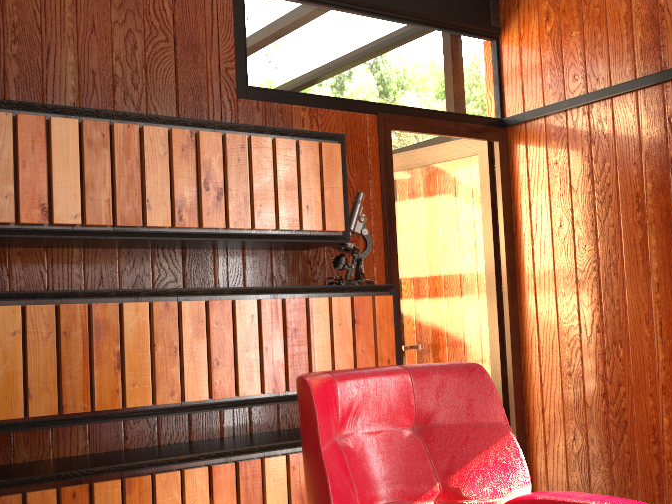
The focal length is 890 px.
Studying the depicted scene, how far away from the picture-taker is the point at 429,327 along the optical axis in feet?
14.2

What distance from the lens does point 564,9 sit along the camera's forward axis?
12.5 feet

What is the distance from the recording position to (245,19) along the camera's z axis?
11.0 feet

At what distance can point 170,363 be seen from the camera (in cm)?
269

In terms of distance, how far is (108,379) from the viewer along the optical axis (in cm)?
258

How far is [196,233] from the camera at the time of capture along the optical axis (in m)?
2.82

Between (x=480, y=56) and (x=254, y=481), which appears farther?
(x=480, y=56)

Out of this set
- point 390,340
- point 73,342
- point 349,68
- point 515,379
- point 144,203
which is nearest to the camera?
point 73,342

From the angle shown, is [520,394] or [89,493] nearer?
[89,493]

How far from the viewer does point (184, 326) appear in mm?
2730

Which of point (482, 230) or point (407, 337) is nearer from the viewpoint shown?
point (482, 230)

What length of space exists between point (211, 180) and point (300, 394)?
3.45 ft

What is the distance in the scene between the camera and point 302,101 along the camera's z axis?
3.46 meters

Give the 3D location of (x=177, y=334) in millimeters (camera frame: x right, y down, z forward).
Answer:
(-486, 253, 2715)

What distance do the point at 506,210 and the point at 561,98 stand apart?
1.80ft

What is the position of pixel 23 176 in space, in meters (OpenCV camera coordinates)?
(-0.88, -0.21, 2.49)

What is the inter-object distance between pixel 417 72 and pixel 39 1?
1619 millimetres

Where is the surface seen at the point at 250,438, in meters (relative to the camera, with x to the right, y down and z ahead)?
(-0.30, 0.64, 3.05)

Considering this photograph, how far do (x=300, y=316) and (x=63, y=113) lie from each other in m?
0.99

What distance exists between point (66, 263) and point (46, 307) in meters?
0.39

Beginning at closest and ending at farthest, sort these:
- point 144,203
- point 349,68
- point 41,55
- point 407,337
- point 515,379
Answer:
point 144,203 < point 41,55 < point 349,68 < point 515,379 < point 407,337

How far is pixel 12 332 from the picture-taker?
2437 mm

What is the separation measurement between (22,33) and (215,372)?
1.25m
